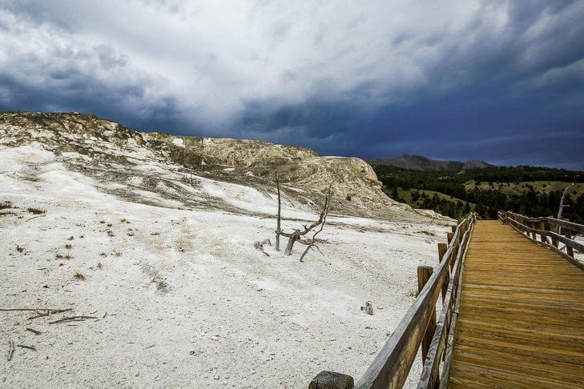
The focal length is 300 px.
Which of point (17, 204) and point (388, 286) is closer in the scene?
point (388, 286)

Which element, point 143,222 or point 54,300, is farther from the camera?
point 143,222

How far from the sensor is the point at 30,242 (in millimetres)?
13562

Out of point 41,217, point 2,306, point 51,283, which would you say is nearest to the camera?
point 2,306

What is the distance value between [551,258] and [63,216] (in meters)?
23.4

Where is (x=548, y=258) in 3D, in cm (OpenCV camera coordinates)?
(831, 206, 962)

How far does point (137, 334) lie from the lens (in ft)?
28.2

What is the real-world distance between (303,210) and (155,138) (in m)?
51.6

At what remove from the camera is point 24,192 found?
26.7 metres

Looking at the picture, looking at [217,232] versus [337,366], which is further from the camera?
[217,232]

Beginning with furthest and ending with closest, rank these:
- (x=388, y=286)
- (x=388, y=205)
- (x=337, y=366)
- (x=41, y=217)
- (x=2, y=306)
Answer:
(x=388, y=205) → (x=41, y=217) → (x=388, y=286) → (x=2, y=306) → (x=337, y=366)

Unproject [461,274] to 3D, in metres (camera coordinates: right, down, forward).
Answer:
(4.01, 1.89, 7.04)

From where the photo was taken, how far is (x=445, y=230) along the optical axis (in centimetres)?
3516

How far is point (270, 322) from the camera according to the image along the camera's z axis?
9688 mm

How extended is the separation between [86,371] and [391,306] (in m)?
9.69

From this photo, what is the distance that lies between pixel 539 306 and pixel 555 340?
1.48 m

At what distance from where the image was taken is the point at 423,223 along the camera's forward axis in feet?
137

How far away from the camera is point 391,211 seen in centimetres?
5219

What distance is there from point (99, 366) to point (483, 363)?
809 centimetres

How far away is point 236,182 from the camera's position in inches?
1975

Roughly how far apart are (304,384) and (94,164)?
175 feet

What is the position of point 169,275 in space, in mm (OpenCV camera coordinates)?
(-5183, 3438, 12562)

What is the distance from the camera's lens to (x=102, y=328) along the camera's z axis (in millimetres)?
8703
